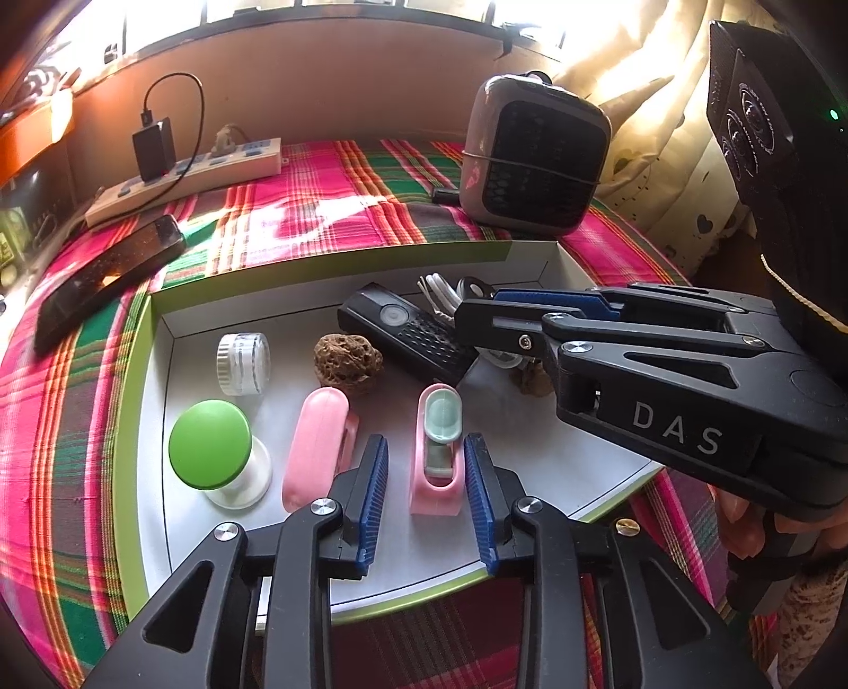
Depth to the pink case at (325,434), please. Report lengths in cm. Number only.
10.7
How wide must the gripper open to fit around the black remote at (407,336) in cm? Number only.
2.7
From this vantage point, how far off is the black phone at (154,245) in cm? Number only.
17.7
